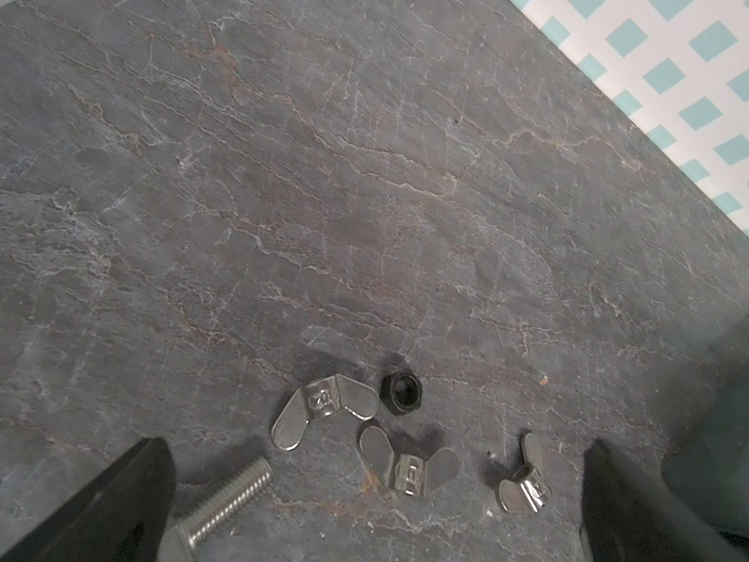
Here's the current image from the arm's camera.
Prompt: Which side of the fingers is the black nut on, and how far over? Tell me briefly.
Response: 2.0cm to the right.

Prompt: Looking at the image, is the silver bolt situated on the gripper's left or right? Tell me briefly.
Response: Left, I think.

Prompt: How much more forward travel do the fingers need to be level with the silver bolt? Tell me briefly.
Response: It's 5.0cm.

Prompt: Is the black nut beyond where the jaws end up after a 30cm advance along their pointing direction?
Response: no

